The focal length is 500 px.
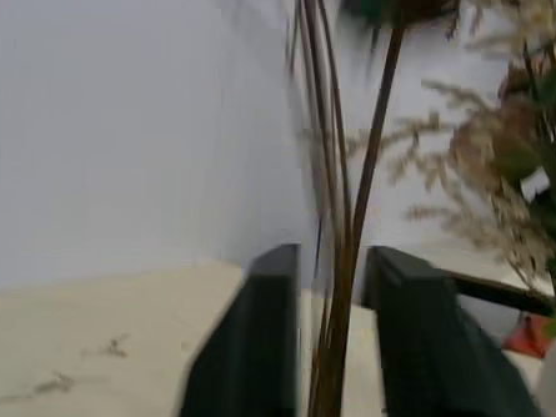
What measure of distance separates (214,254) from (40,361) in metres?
0.454

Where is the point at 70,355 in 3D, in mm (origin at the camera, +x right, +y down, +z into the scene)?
(-177, 126, 422)

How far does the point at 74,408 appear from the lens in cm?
34.7

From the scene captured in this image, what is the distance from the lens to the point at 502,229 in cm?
23.0

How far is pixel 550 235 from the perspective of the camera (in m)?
0.214

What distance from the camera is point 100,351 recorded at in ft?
1.442

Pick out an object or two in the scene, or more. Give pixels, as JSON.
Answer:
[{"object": "stems", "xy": [329, 154]}]

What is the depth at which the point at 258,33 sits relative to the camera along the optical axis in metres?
0.808

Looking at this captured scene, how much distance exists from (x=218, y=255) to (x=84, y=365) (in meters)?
0.448

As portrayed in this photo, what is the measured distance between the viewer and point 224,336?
0.070 meters

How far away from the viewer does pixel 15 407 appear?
13.15 inches

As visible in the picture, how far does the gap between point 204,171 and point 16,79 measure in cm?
30.6

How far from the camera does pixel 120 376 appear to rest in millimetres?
403

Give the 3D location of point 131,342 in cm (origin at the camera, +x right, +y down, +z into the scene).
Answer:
(-13.8, 12.8, 46.9)

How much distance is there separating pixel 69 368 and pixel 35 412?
0.221 feet
